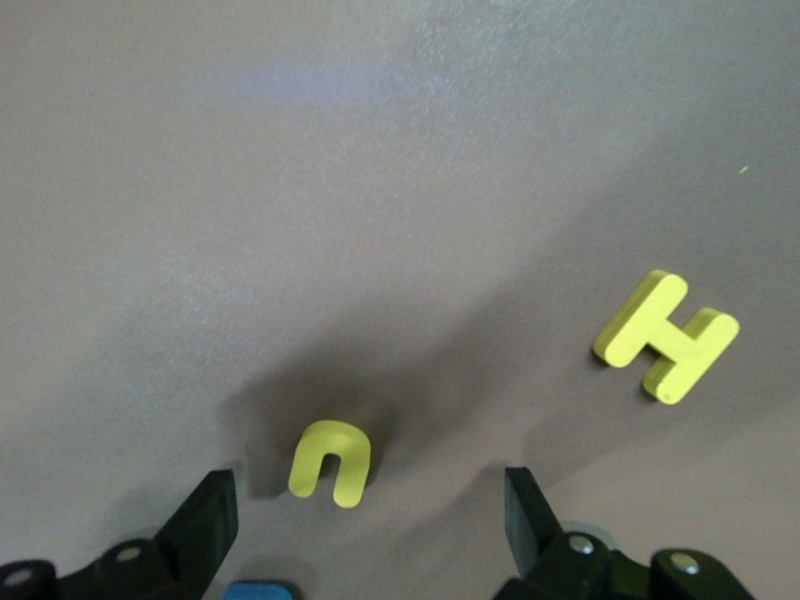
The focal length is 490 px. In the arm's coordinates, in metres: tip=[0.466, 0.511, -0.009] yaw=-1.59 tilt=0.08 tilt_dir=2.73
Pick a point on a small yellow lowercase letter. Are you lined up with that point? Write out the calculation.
Small yellow lowercase letter: at (355, 468)
Where the gripper would land: (370, 478)
Gap right in the picture ≈ -0.003 m
Gap up in the picture ≈ 0.011 m
Picture right, in the arm's axes = (cos(yaw), sin(yaw)) = (cos(-1.59), sin(-1.59)) = (-0.019, -1.000)
Picture up, in the arm's axes = (-sin(yaw), cos(yaw)) = (1.000, -0.019)
Move = gap right × picture right + gap up × picture up = -0.003 × (-0.019, -1.000) + 0.011 × (1.000, -0.019) = (0.011, 0.003) m
New position = tip + move = (0.466, 0.511) + (0.011, 0.003) = (0.477, 0.514) m
Length of the move = √(0.011² + 0.003²) = 0.011 m
Lined up (within 0.02 m)? 0.011 < 0.02, so yes
